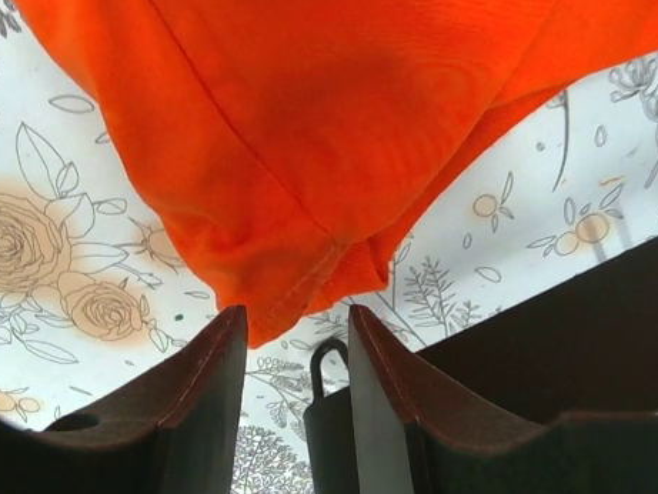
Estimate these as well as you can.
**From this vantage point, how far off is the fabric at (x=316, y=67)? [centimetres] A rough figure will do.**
15 cm

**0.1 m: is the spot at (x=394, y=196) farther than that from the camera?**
yes

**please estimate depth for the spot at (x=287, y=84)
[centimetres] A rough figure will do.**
15 cm

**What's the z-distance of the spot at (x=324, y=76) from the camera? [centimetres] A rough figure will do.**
15 cm

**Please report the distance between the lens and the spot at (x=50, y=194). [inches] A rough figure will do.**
7 in

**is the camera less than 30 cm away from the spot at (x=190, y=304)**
yes

